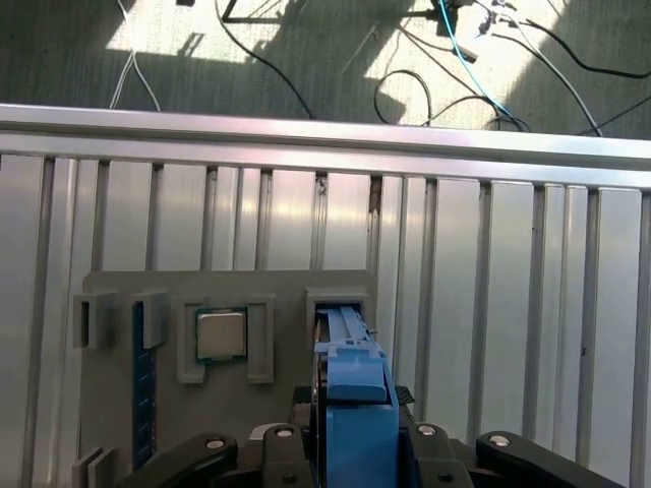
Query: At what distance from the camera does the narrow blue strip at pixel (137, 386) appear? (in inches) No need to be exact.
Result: 10 in.
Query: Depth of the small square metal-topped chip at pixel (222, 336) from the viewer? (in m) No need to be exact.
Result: 0.27 m.
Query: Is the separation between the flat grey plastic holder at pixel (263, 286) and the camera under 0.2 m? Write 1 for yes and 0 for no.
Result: 0
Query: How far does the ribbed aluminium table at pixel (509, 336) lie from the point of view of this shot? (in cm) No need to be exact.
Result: 29 cm.
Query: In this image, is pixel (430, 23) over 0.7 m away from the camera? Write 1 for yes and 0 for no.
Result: 1
